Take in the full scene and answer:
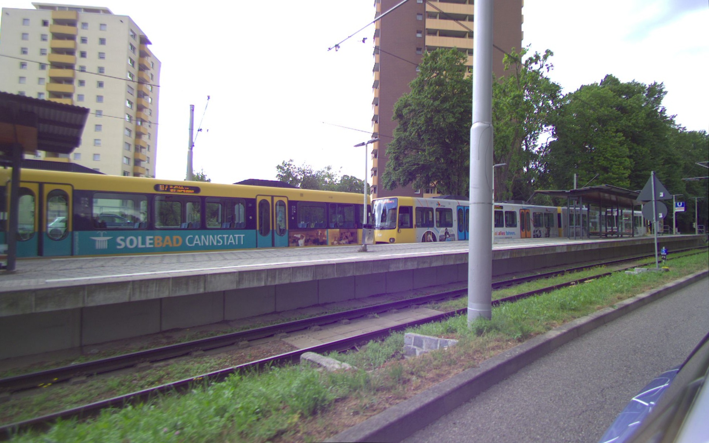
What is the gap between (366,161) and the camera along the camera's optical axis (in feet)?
44.3

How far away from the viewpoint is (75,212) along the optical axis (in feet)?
35.6

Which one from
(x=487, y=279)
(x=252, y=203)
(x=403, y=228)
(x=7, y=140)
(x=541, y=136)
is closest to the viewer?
(x=7, y=140)

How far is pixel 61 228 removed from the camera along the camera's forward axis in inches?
418

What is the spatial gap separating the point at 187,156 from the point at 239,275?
37.0ft

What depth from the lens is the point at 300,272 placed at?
8037mm

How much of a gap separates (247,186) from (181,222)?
3.27 m

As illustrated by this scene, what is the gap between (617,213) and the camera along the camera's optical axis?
35529mm

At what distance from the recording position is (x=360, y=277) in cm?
1005

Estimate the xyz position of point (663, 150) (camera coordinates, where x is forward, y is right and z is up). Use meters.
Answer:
(52.13, 44.53, 9.21)

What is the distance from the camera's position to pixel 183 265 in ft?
26.9

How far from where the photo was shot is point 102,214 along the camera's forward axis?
1124 centimetres

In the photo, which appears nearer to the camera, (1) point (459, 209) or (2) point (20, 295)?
(2) point (20, 295)

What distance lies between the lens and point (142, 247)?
11.9 meters

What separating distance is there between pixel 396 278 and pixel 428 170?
21228mm

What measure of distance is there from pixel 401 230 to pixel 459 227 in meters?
8.35

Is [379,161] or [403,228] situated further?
[379,161]

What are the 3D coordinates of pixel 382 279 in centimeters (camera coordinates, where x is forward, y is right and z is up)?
(1056, 93, -172)

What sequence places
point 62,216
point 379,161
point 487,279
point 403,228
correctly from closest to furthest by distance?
point 62,216 → point 487,279 → point 403,228 → point 379,161

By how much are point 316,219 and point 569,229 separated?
78.8 ft

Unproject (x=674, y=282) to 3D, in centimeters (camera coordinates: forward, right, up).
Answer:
(819, 725, -139)

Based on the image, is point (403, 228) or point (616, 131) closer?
point (403, 228)

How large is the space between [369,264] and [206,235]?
6.89m
